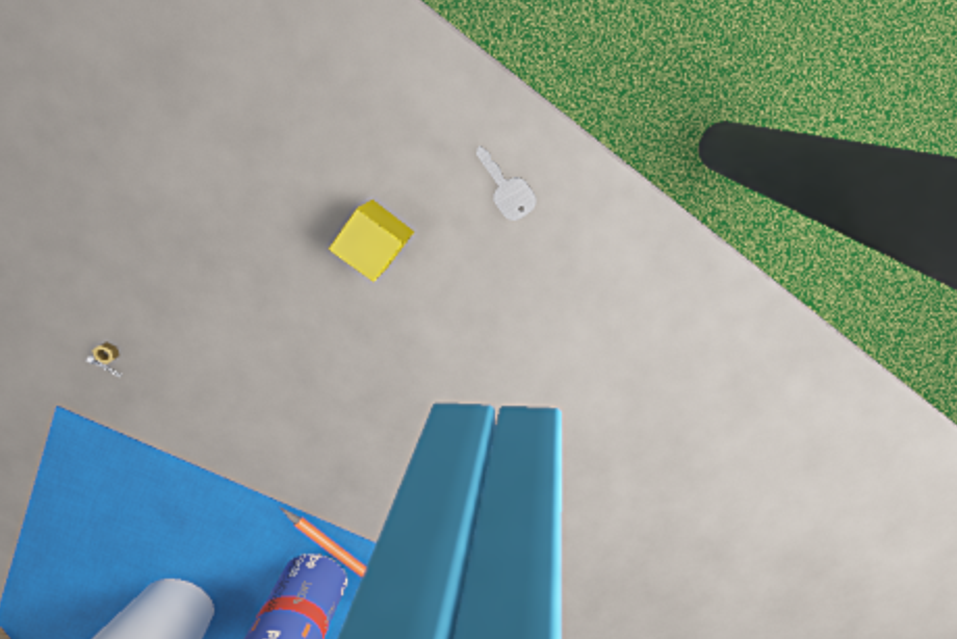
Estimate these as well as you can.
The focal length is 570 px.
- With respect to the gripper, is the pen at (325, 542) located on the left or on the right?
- Left
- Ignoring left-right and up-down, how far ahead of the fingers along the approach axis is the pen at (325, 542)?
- 26 cm
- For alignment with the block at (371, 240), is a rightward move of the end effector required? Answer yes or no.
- No
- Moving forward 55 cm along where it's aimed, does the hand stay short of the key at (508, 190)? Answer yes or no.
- No
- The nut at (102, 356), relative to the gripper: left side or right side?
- Left
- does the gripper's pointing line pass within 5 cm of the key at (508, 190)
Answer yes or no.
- Yes
